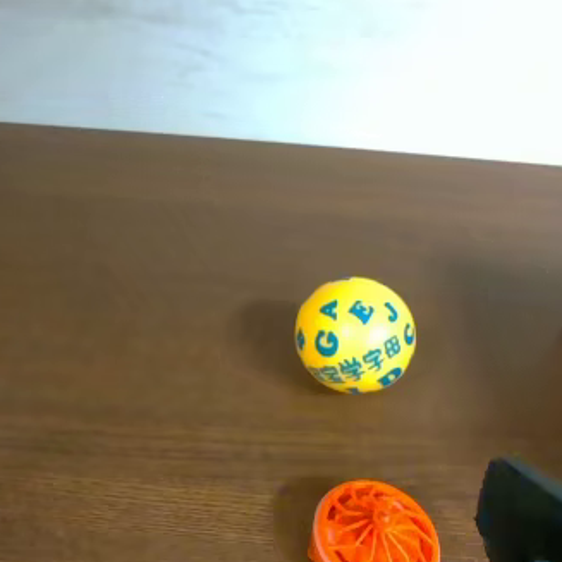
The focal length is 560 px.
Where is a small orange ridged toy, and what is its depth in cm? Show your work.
Position in the image: (373, 540)
Opposite edges: (311, 540), (437, 540)
Span in pixels = 437 - 311 = 126 px
Physical span ≈ 5.3 cm
Distance = focal length × physical span / span in pixels = 560 × 5.3 / 126 = 23.6 cm
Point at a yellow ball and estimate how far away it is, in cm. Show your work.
Position in the image: (353, 325)
Opposite edges: (296, 335), (415, 335)
Span in pixels = 415 - 296 = 119 px
Physical span ≈ 6.2 cm
Distance = focal length × physical span / span in pixels = 560 × 6.2 / 119 = 29.2 cm
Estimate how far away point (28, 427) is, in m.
0.29
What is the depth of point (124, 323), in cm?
36.3
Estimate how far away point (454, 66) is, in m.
0.55
